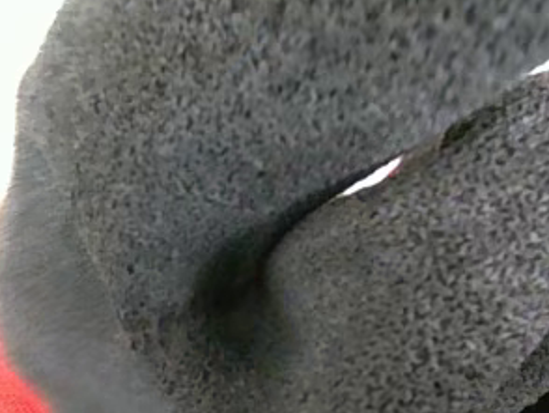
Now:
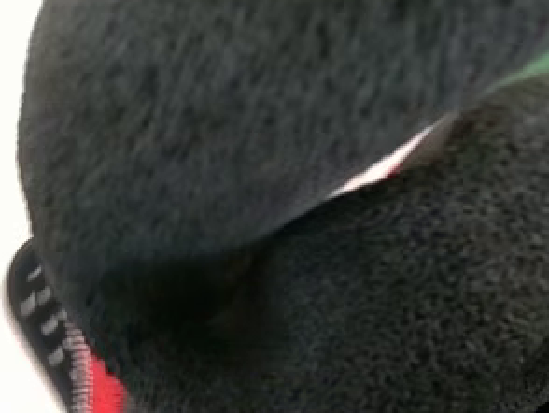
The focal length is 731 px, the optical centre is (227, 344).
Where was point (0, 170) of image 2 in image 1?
out of view
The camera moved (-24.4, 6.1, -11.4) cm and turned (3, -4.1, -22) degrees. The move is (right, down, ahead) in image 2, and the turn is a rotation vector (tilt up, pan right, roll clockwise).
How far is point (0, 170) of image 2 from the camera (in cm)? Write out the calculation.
Same point in image 1: out of view, so can't triangulate
Depth ~ 33.5 cm
